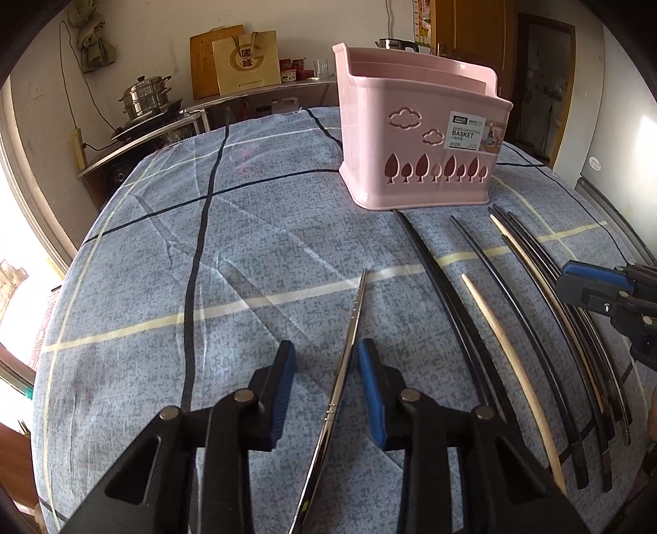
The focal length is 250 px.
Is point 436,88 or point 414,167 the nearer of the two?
point 436,88

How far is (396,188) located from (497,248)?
97 millimetres

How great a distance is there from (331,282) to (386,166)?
0.10m

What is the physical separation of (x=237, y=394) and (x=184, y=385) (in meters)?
0.06

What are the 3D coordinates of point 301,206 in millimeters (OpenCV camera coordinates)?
(-20, -65, 209)

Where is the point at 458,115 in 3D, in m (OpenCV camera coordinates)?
(0.102, -0.128, 0.143)

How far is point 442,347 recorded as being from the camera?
0.12 metres

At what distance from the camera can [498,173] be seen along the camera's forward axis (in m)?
0.25

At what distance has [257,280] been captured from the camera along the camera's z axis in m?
0.16

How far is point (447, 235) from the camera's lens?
175 mm

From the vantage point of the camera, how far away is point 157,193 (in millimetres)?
261

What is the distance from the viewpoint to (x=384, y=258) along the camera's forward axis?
0.534 ft

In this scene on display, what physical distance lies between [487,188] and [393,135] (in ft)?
0.40

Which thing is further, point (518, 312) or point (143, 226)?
point (143, 226)

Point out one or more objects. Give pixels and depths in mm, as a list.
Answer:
- steel chopstick (349,341): 128 mm

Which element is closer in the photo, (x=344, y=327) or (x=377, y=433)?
(x=377, y=433)

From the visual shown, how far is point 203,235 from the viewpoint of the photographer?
0.19 meters

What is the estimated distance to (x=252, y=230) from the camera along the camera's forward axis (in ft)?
0.63
